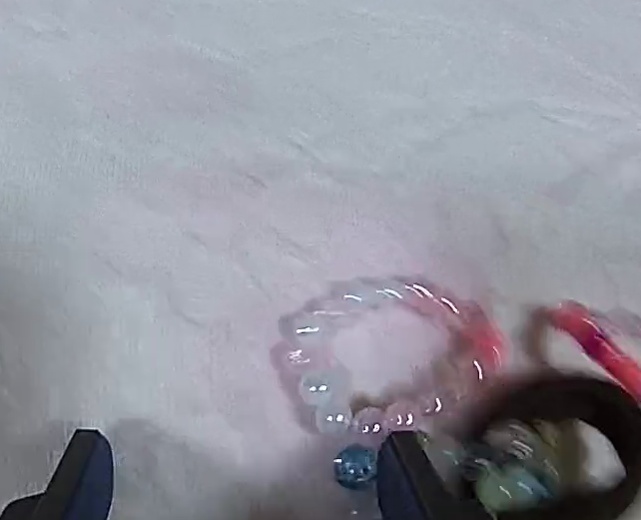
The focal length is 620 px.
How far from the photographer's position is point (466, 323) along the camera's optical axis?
0.503ft

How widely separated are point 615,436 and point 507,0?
236 mm

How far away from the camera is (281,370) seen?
13.7cm

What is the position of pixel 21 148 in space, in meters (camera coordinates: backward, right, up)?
(-0.160, -0.085, 0.033)

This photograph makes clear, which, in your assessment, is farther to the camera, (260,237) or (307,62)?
(307,62)

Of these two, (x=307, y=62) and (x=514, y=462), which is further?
(x=307, y=62)

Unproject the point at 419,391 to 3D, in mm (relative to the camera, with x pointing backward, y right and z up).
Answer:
(-140, 24, -30)

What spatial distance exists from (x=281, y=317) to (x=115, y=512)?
2.32 inches

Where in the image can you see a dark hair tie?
[609,454]

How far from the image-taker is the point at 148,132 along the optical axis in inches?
6.78

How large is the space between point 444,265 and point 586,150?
0.321 ft

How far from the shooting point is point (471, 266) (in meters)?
0.165

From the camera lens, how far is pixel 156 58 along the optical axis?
19.6 cm

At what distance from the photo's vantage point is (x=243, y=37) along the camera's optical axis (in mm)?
213

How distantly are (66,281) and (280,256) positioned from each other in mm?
53

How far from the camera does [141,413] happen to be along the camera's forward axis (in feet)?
0.410

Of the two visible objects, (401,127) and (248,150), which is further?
(401,127)

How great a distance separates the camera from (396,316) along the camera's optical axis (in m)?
0.151
